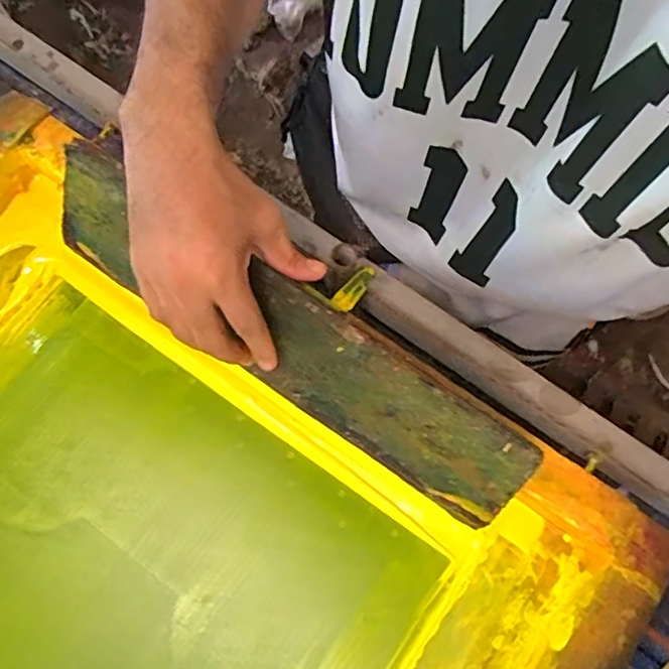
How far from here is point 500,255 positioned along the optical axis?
0.348 metres

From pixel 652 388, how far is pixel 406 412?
4.054 feet

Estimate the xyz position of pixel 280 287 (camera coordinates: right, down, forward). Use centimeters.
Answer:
(-3.7, -3.2, 38.4)

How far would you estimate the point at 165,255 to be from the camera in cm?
34.1

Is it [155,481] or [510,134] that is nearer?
[510,134]

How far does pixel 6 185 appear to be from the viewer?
0.473m

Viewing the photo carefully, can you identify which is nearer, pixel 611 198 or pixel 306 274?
pixel 611 198

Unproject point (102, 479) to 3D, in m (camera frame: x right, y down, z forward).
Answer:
(-0.182, 0.113, 0.439)

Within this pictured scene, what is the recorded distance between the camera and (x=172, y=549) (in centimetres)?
42.4

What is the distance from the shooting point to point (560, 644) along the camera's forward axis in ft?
1.253

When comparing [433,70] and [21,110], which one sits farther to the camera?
[21,110]

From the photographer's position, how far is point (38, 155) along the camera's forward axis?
18.04 inches

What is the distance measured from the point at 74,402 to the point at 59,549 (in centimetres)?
11.2

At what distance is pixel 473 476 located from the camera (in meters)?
0.386

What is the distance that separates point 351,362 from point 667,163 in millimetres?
219

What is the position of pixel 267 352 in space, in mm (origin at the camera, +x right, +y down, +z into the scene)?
(-46, 12, 390)

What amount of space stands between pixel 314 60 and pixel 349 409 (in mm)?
322

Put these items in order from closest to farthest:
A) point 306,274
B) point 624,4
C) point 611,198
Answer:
point 624,4 < point 611,198 < point 306,274

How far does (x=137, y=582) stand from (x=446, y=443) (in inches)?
9.91

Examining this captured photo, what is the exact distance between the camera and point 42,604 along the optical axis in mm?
416

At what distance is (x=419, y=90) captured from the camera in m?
0.273

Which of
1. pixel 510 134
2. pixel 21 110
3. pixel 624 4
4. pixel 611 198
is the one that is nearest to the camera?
pixel 624 4

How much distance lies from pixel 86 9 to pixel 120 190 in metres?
1.609
